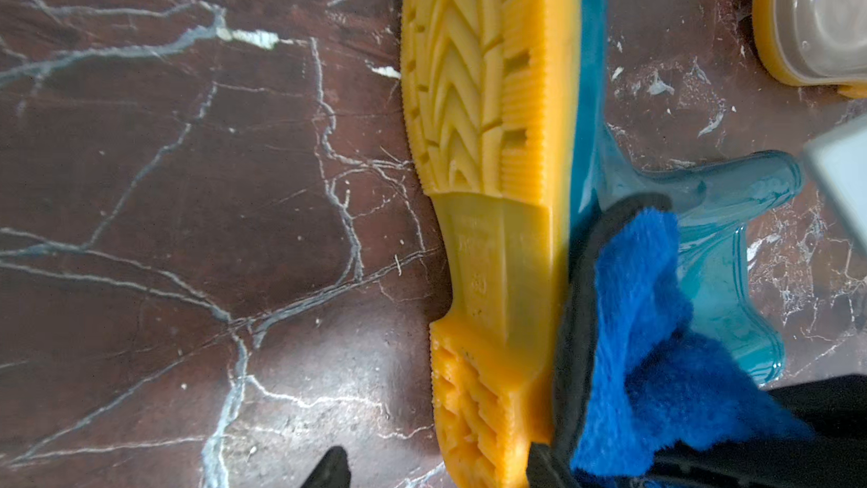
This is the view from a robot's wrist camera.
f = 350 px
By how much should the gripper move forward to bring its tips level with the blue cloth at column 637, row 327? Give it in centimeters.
~2.7 cm.

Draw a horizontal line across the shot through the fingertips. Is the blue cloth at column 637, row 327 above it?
Yes.

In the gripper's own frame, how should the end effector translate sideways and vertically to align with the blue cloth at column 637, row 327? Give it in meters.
Right 0.063 m and up 0.020 m.

